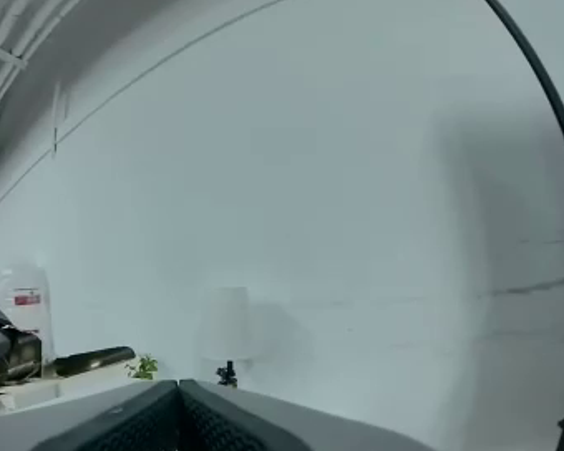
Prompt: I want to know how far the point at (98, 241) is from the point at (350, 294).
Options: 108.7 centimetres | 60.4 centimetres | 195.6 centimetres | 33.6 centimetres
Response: 108.7 centimetres

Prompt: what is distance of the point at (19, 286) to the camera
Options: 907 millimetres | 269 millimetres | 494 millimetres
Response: 907 millimetres

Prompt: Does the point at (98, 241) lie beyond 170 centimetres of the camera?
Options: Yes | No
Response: No

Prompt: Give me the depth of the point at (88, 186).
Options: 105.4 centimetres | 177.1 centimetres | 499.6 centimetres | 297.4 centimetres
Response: 105.4 centimetres

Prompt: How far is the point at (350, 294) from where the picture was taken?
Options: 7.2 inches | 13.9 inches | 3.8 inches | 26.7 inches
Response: 26.7 inches

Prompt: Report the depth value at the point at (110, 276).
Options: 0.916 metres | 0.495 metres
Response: 0.916 metres

